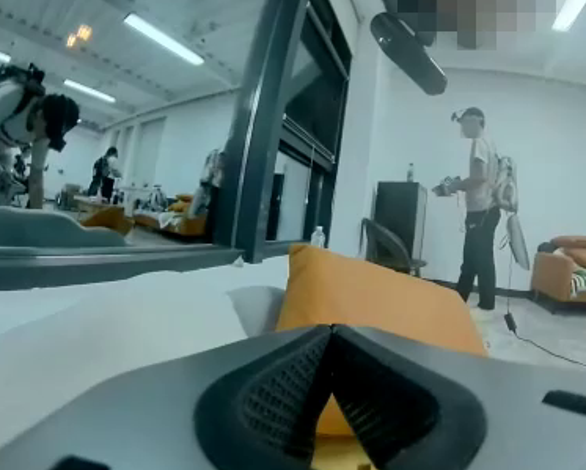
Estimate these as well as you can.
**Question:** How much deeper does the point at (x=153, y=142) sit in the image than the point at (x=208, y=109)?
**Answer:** 64 cm.

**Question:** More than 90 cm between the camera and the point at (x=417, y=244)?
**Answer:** Yes.

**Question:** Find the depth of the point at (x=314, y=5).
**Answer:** 116 cm.

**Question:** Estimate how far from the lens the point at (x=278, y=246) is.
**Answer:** 144 cm.

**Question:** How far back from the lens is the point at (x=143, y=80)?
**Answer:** 403 cm.

